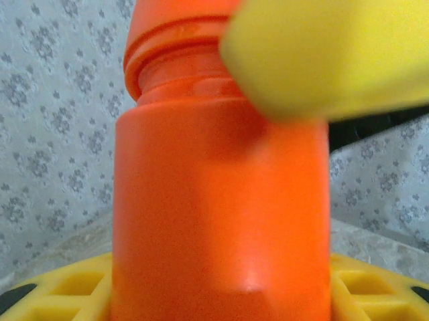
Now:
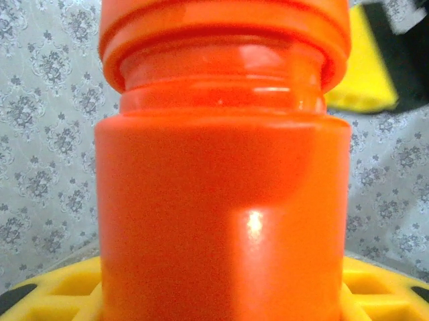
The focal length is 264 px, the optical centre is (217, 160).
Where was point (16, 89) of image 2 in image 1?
[7, 67]
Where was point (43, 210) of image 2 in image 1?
[44, 190]
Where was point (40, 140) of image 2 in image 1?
[36, 119]
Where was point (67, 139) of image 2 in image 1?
[63, 118]
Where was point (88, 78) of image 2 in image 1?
[81, 55]
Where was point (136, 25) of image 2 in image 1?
moved
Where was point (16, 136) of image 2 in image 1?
[11, 115]
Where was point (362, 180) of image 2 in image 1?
[363, 153]
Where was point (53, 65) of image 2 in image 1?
[44, 42]
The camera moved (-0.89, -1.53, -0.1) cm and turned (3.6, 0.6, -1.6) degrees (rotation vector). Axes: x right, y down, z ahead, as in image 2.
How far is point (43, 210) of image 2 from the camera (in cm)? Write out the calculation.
Same point in image 1: (44, 190)
Lens distortion: small
Corrected for the turn = (44, 190) rotated by (-3.6, -0.6, 1.6) degrees = (37, 202)
Disparity in y = 202 - 210 = -8 px, too small to triangulate
Depth by eye ≈ 47.8 cm
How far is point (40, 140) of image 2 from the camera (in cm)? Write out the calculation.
Same point in image 1: (36, 119)
Lens distortion: small
Corrected for the turn = (36, 119) rotated by (-3.6, -0.6, 1.6) degrees = (34, 131)
Disparity in y = 131 - 140 = -9 px, too small to triangulate
Depth by eye ≈ 44.4 cm
